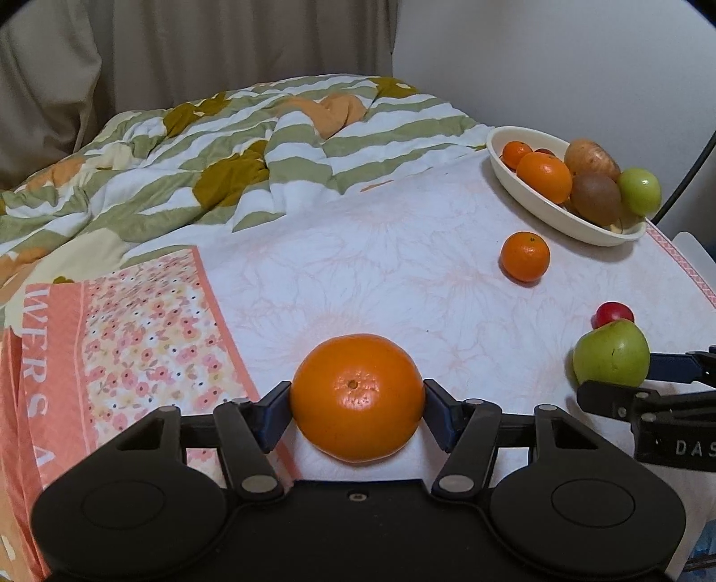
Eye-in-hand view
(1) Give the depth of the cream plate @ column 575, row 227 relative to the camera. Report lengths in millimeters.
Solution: 236 millimeters
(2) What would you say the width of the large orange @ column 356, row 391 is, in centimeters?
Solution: 5.5 centimeters
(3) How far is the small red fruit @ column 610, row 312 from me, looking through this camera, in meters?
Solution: 0.192 meters
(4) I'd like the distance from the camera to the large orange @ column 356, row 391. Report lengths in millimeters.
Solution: 124 millimeters
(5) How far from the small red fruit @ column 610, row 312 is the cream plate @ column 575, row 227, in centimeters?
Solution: 8.5 centimeters
